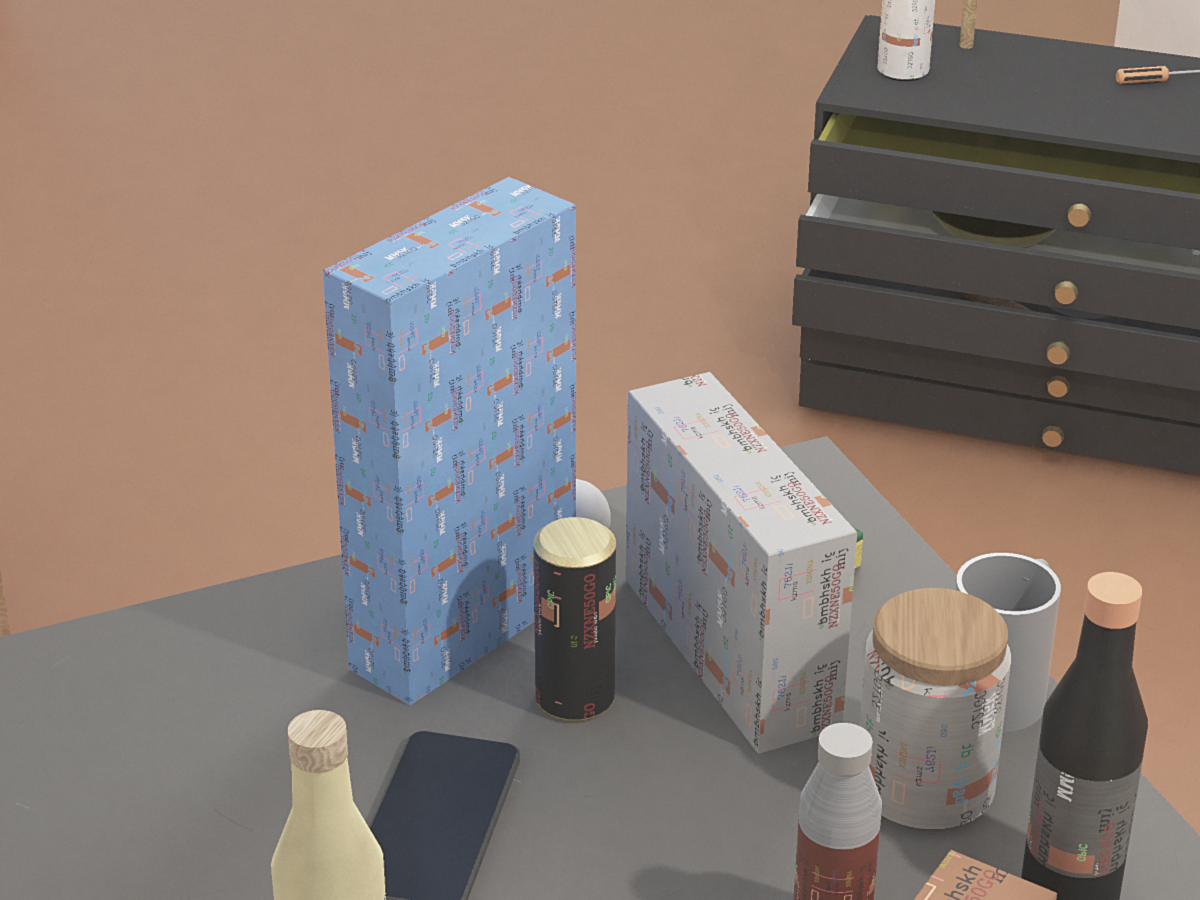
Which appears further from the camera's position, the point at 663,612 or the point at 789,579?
the point at 663,612

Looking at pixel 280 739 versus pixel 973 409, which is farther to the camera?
pixel 973 409

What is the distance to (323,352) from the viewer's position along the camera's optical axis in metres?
3.389

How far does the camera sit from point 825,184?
3.048 meters

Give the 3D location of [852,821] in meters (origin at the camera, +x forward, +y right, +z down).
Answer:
(1.390, 0.143, 0.210)

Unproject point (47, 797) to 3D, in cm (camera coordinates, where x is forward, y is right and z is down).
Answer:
(156.7, -35.2, 22.2)

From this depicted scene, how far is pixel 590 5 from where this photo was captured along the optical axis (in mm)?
4387

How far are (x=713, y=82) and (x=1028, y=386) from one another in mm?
1188

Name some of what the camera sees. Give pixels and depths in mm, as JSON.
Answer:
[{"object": "jar", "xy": [935, 706], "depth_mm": 1483}, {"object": "bottle", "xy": [839, 820], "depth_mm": 1390}]

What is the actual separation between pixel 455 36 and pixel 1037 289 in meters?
1.596

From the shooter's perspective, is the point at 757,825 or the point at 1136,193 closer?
the point at 757,825

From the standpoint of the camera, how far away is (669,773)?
1.589 metres

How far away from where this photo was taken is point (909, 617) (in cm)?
151.2

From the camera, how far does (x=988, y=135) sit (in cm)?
319.3

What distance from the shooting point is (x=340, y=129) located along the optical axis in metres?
3.967

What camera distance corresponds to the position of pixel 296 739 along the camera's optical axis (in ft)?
4.136

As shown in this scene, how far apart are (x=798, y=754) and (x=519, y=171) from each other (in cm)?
234.3

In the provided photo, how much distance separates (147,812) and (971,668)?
20.67 inches
